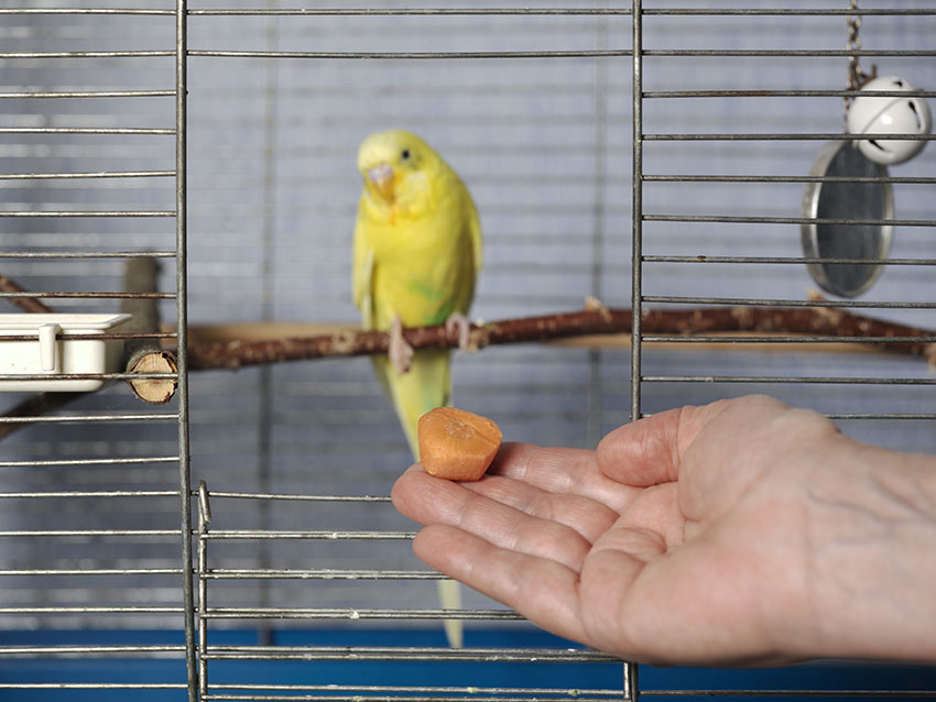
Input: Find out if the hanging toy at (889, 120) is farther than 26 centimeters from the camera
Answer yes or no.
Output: Yes.
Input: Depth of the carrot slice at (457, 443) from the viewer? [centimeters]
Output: Approx. 40.9 centimeters.
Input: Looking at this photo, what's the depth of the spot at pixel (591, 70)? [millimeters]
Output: Approx. 714 millimeters.
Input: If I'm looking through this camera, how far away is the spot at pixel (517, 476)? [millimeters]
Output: Approx. 430 millimeters.
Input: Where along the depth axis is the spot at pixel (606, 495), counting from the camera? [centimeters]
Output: Approx. 41.9 centimeters.
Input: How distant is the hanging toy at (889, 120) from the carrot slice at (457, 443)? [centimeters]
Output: Approx. 21.8 centimeters.
